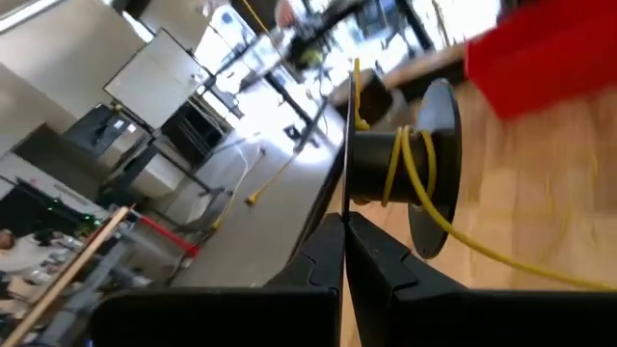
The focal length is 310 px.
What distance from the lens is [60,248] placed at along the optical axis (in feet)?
9.049

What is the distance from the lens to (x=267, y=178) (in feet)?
10.423

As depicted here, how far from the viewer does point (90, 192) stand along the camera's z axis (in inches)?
133.11

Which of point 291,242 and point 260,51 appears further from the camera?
point 260,51

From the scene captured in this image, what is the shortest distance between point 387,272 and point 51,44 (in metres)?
4.520

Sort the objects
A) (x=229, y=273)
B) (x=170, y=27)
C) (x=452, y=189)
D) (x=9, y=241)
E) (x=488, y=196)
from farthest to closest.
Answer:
(x=170, y=27), (x=9, y=241), (x=229, y=273), (x=488, y=196), (x=452, y=189)

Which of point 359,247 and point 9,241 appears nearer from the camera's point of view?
point 359,247

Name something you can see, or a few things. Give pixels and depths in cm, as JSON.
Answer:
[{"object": "black spool", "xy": [372, 168], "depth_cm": 11.5}]

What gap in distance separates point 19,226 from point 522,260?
12.296 ft

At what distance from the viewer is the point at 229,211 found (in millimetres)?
3196

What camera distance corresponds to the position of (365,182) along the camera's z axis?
11.6cm

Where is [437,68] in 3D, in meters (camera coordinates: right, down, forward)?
(0.280, -0.240, 0.691)

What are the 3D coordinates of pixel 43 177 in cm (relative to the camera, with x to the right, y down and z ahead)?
(-277.9, 1.3, 320.3)

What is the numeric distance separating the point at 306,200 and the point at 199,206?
1.843m

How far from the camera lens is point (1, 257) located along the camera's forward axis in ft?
8.420

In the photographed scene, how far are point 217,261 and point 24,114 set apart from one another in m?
2.643

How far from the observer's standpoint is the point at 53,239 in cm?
277.3

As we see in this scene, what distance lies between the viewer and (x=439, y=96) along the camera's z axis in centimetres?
11.7
